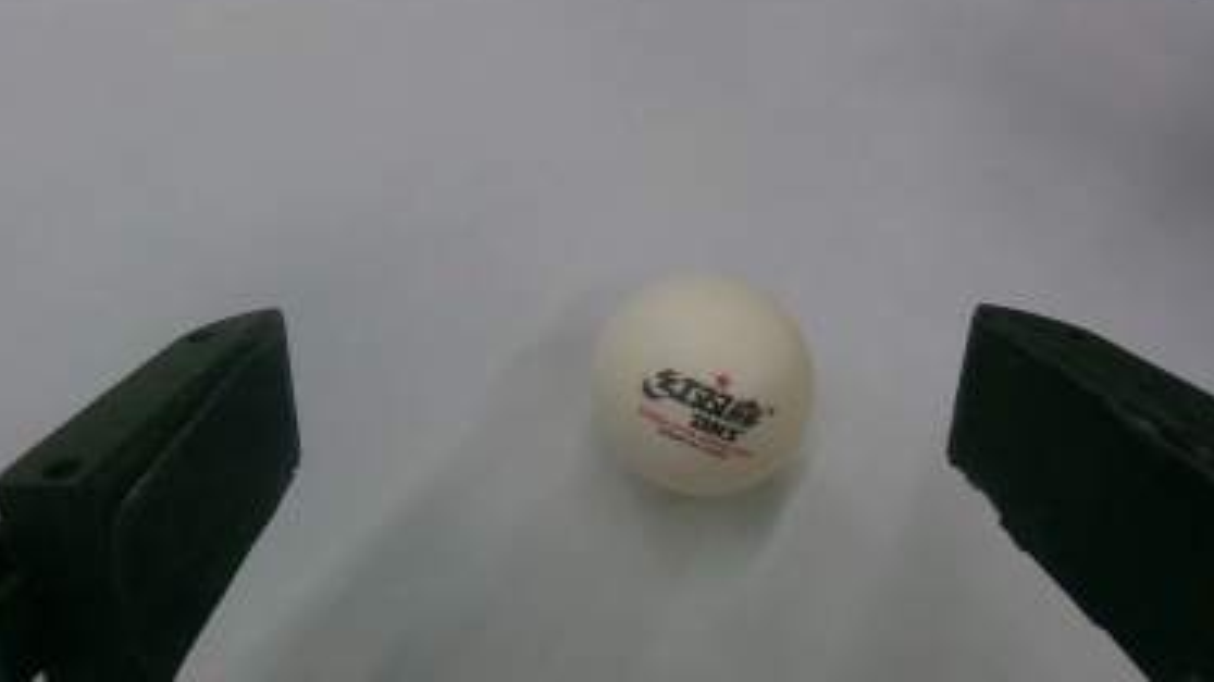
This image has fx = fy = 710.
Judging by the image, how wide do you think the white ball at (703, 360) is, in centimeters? 3.5
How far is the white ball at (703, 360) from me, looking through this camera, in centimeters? 11.2
